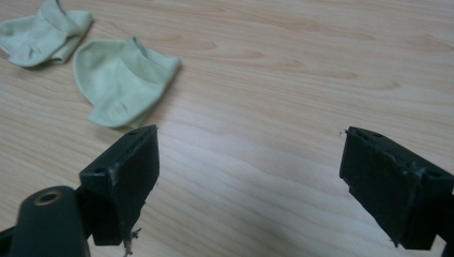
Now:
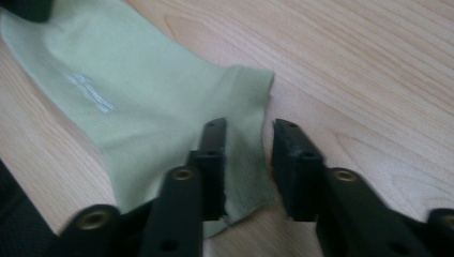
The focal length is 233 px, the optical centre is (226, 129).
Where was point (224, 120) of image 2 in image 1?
moved
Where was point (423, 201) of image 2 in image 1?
out of view
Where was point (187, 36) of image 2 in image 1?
out of view
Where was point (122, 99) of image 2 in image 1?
out of view
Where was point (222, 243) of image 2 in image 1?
out of view
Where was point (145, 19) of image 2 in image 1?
out of view
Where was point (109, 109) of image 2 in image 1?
out of view
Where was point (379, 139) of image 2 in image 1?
out of view
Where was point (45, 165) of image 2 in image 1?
out of view
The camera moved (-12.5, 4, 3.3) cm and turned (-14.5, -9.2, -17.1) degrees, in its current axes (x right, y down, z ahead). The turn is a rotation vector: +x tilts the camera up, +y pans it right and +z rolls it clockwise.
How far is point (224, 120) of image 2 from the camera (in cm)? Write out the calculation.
Match in image 1: it moved, so can't triangulate
Depth ≈ 9.7 cm
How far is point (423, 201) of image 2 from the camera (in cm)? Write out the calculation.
Match in image 1: out of view, so can't triangulate
Depth ≈ 10.6 cm
